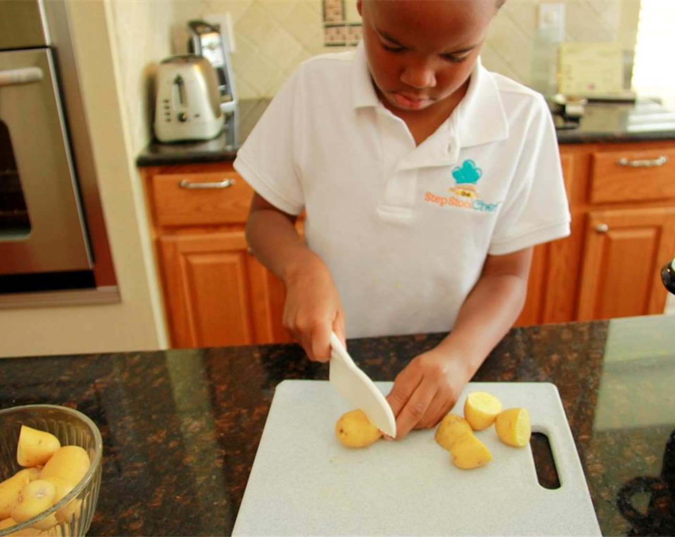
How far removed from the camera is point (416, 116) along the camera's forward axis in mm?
939

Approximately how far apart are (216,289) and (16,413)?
1203 millimetres

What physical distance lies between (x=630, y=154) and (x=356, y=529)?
1448 millimetres

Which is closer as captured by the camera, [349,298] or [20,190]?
[349,298]

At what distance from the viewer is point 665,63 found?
2.13 metres

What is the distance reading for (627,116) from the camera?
1.84 m

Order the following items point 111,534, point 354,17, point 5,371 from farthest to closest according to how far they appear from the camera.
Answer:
point 354,17
point 5,371
point 111,534

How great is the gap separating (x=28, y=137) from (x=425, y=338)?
1232mm

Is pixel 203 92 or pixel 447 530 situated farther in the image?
pixel 203 92

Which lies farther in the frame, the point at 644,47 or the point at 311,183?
the point at 644,47

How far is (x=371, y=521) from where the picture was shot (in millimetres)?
593

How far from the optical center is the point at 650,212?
1.78 m

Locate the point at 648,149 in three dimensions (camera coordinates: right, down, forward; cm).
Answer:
(83, -32, 170)

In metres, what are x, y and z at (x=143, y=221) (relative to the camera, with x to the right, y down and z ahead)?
(-0.52, -0.13, 1.70)

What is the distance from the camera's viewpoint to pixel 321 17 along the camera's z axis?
207 cm

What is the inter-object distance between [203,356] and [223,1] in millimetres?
1567

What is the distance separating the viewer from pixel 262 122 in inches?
40.6

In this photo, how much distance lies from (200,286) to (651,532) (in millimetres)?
1433

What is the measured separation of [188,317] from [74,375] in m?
1.05

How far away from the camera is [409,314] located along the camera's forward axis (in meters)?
1.07

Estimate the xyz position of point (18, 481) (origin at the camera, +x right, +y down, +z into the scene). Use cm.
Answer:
(-28, 19, 56)

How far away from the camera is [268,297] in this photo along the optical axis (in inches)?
72.9

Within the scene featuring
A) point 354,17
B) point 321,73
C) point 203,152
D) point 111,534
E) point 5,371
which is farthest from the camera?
point 354,17
